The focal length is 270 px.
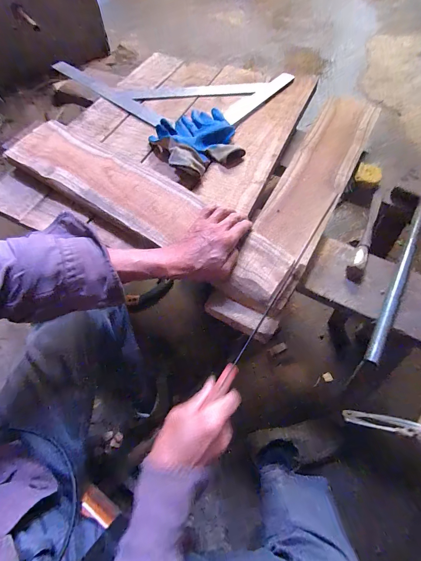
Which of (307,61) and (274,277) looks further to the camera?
(307,61)

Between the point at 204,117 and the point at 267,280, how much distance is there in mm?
457

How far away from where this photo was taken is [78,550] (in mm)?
357

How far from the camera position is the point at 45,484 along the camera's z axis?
0.372m

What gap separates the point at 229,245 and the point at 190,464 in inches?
11.26

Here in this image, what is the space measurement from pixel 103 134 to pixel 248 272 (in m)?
0.522

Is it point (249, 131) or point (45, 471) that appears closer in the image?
point (45, 471)

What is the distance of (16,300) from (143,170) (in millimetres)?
353

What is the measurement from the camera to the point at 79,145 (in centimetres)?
58.2

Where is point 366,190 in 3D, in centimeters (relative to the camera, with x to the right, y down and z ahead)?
(35.0, -20.2, 60.0)

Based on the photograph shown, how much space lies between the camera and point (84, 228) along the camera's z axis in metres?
0.379

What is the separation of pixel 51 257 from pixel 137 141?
17.46 inches

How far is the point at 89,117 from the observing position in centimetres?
68.2

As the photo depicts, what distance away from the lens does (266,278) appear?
42.8cm

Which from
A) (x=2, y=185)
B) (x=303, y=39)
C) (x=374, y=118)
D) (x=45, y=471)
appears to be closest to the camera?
(x=45, y=471)

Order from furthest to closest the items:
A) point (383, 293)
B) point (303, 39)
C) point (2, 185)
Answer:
point (303, 39) > point (2, 185) > point (383, 293)

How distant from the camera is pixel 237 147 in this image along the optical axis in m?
0.596

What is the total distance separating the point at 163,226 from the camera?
0.480m

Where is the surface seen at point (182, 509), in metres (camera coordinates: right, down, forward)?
(-0.029, 0.242, 0.282)

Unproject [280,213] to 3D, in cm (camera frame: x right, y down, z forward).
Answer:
(13.9, -13.4, 53.2)

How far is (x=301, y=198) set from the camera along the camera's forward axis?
55.0 centimetres

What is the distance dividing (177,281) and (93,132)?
1.740ft

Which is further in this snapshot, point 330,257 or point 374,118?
point 374,118
